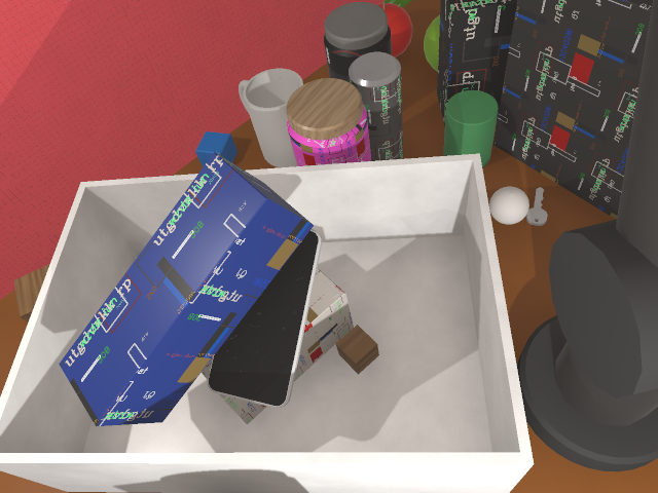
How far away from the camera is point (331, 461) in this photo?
344 millimetres

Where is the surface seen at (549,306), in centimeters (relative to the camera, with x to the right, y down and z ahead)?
(21.2, 5.8, 51.0)

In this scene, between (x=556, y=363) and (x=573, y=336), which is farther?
(x=556, y=363)

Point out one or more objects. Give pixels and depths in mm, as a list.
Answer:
- ball [509,205]: 538 mm
- phone [269,335]: 420 mm
- can [380,102]: 539 mm
- cube [216,145]: 646 mm

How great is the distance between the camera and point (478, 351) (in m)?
0.492

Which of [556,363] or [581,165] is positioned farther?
[581,165]

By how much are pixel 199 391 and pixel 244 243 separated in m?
0.213

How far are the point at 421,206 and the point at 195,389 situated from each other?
0.281m

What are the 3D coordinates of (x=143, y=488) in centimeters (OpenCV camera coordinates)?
(-15.6, 20.4, 44.7)

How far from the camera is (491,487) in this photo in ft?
1.300

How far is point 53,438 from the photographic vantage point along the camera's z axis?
450 mm

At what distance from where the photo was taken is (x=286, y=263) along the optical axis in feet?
1.397

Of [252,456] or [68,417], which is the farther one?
[68,417]

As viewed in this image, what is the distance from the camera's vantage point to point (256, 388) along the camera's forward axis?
415 mm

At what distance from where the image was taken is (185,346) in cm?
38.5

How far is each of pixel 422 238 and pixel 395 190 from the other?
8.6cm

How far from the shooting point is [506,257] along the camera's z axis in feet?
1.791

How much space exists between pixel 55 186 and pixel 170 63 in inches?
10.85
